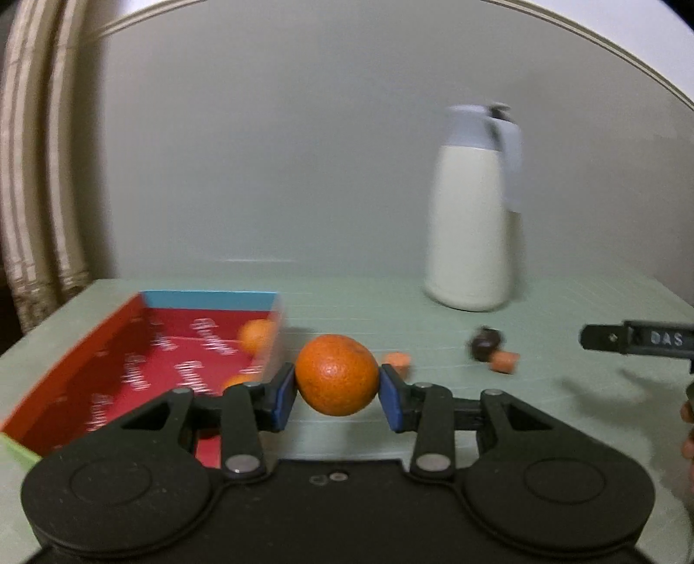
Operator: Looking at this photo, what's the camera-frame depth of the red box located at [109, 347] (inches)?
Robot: 9.6
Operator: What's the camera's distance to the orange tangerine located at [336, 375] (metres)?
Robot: 0.129
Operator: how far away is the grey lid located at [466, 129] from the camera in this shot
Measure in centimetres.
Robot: 33.3
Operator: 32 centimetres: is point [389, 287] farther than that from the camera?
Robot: yes
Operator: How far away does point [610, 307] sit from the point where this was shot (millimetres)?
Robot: 400
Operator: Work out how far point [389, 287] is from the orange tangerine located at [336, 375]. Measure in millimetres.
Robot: 365
